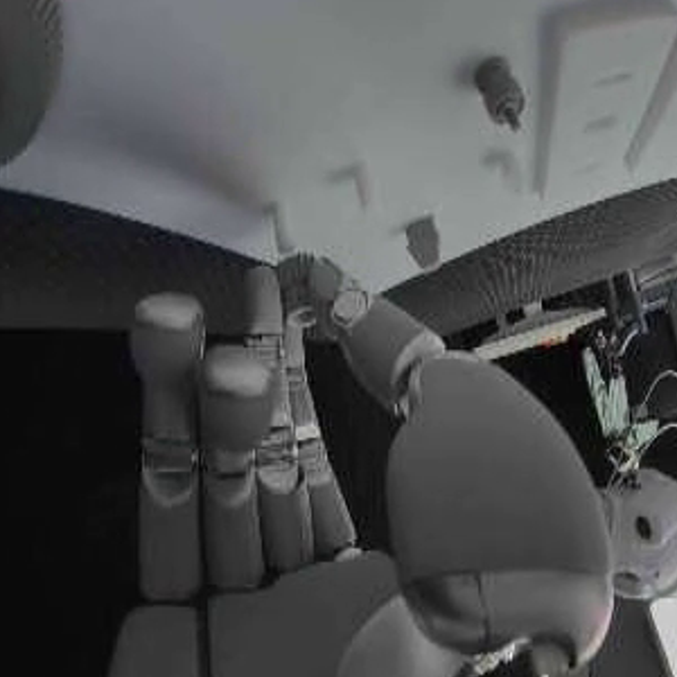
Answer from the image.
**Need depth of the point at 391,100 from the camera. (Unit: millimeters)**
97

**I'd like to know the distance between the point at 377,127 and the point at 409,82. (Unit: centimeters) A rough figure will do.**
2

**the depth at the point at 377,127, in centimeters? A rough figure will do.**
11

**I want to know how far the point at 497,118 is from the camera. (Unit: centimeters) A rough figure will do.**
9

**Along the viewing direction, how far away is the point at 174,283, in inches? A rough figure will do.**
7

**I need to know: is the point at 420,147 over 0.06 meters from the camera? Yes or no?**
Yes.

